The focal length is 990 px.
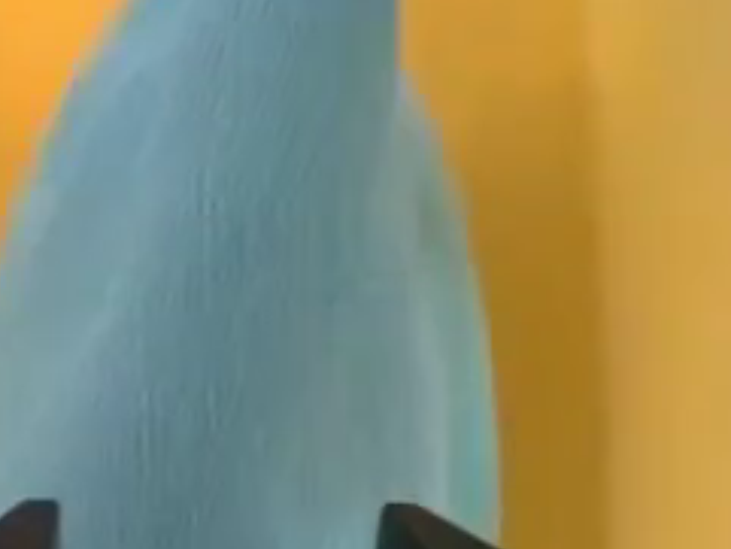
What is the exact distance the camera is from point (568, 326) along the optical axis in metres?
0.26

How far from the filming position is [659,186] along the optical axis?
10.79 inches

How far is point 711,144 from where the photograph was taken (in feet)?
0.92

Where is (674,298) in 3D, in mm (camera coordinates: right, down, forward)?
(73, 7, 262)

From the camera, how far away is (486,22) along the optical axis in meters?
0.29

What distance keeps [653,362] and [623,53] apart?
8.6 centimetres

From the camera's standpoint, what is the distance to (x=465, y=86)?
0.919 ft

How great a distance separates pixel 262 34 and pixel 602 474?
0.443 ft

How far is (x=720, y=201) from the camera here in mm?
274

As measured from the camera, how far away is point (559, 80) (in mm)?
284

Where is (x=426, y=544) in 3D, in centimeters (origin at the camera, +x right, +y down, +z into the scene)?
(0.5, 2.5, 9.3)

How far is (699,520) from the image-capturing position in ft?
0.79

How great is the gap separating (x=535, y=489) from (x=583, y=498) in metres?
0.01

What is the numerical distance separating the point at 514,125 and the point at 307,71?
0.12 m

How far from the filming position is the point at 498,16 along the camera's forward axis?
0.951 ft

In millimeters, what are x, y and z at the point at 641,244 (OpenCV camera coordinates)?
(66, -6, 267)
